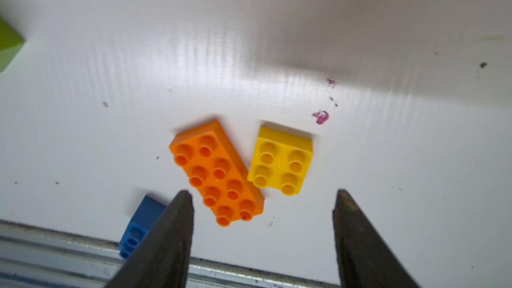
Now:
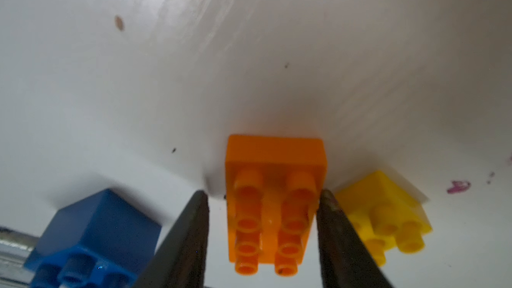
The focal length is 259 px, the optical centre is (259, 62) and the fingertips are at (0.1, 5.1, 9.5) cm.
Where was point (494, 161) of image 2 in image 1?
[323, 89]
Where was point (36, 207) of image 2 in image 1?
[120, 219]
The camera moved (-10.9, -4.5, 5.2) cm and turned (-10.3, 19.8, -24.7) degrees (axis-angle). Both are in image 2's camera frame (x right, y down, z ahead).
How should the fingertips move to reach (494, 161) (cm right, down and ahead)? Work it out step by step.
Match in image 1: (323, 89)
Lens distortion: small
Corrected for the turn = (323, 89) rotated by (10.3, -19.8, 24.7) degrees = (228, 48)
Disparity in x = 228 - 494 = -266 px
Pixels from centre = 228 - 259 = -31 px
Depth = (focal length * move right - pixels from centre * move ahead) / disparity = (259 * (-10.9) - (-31) * 5.2) / (-266) = (-2823.1 - (-161.2)) / (-266) = -2661.9 / (-266) = 10.0 cm
Right of the camera ≈ 9.1 cm
Down from the camera ≈ 3.6 cm
Offset = (right, down, depth) - fingertips = (9.1, 3.6, 10.0) - (0.1, 5.1, 9.5) = (9.0, -1.5, 0.5) cm
Between the fingers? no
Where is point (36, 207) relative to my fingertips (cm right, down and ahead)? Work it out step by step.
Match in image 1: (120, 219)
Lens distortion: small, but non-square pixels can throw off triangulation
Estimated depth ≈ 11.0 cm
Right of the camera ≈ -9.5 cm
Down from the camera ≈ 5.8 cm
Offset = (right, down, depth) - fingertips = (-9.5, 5.8, 11.0) - (0.1, 5.1, 9.5) = (-9.6, 0.7, 1.5) cm
Between the fingers? no
